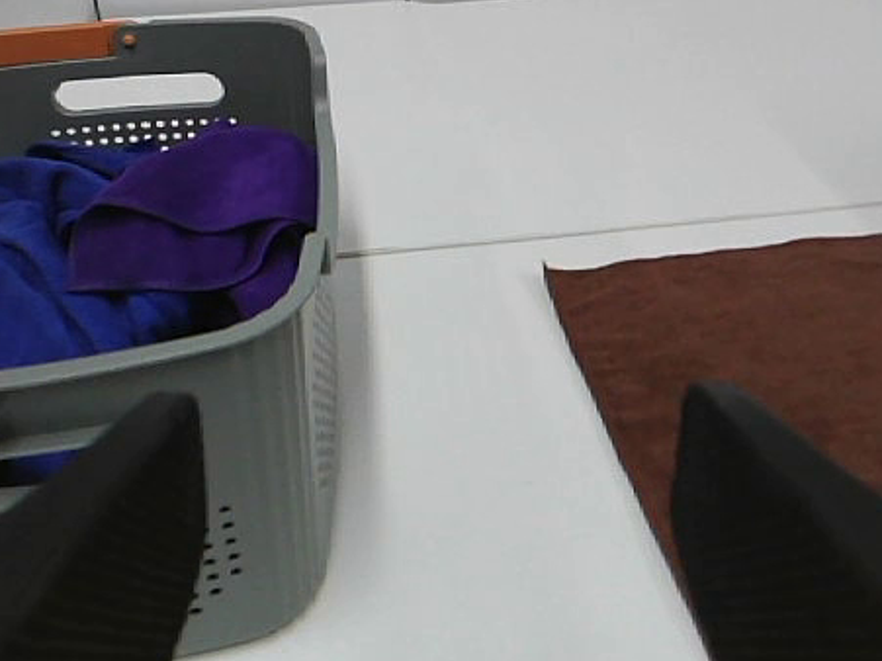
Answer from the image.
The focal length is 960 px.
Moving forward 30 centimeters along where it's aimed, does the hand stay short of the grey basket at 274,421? No.
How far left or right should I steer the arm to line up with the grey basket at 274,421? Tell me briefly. 6.2 centimeters left or so.
